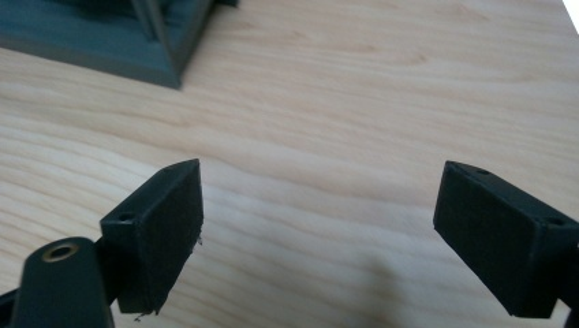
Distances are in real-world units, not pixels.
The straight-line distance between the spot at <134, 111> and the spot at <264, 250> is 0.104 m.
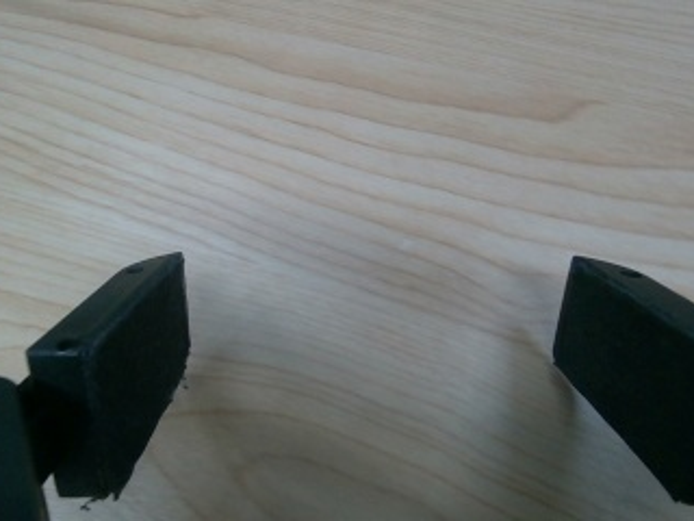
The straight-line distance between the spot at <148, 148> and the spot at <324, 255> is 0.065 m.
